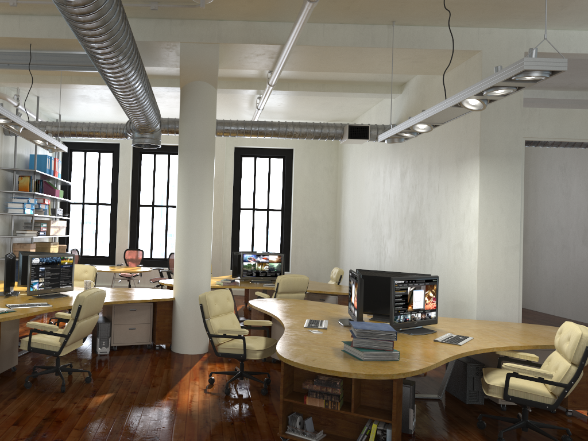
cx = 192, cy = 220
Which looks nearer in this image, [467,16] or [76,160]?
[467,16]

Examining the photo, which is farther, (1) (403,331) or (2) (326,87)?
(2) (326,87)

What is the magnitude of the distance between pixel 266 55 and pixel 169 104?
4499 mm

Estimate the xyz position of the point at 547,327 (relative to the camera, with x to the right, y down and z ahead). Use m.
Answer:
(3.95, 1.18, 5.66)

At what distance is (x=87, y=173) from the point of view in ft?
63.7

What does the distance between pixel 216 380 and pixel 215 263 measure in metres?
7.62

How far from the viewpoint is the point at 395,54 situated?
685cm

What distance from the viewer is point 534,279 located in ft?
41.1

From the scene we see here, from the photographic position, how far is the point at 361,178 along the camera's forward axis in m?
11.5

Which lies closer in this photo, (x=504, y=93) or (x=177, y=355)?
(x=504, y=93)

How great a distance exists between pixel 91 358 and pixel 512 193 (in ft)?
19.1

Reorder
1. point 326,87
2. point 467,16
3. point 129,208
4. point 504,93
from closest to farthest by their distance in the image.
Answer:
point 504,93 < point 467,16 < point 326,87 < point 129,208

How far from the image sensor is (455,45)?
6.61 meters

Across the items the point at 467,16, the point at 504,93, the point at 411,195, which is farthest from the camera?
the point at 411,195

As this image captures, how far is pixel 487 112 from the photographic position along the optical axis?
21.6ft

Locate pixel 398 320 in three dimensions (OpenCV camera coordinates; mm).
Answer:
(1995, 971, 4934)

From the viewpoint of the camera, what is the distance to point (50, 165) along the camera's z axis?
38.4 ft

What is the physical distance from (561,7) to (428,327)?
13.5 feet

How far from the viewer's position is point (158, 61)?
24.5ft

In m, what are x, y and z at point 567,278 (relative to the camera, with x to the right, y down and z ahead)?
(8.42, 1.30, 11.44)

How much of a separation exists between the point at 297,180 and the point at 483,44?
7.09 m

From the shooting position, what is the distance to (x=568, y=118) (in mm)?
6567

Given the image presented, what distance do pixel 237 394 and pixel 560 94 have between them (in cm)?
844
